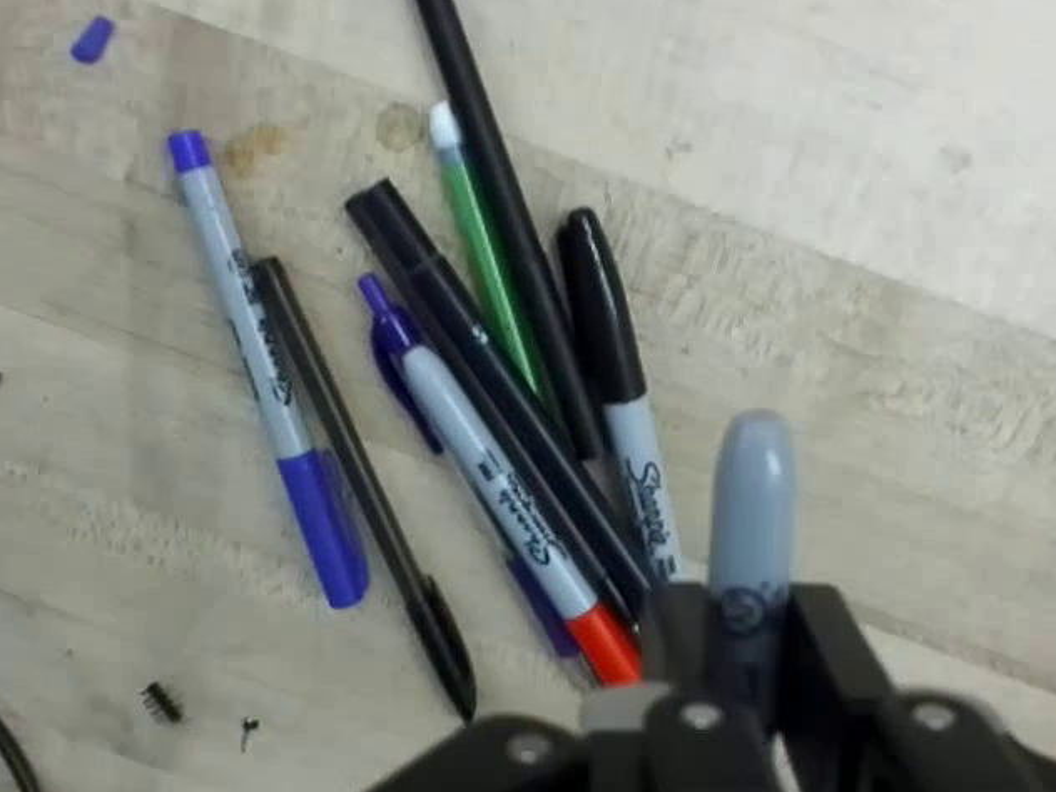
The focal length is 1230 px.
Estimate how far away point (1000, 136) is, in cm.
29.4
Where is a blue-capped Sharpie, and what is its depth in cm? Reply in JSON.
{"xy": [301, 463], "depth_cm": 34.2}
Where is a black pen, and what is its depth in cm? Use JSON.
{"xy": [443, 644], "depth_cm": 36.1}
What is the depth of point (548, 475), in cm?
32.7
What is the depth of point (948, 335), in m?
0.314
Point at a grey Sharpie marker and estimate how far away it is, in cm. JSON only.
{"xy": [583, 243], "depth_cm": 30.8}
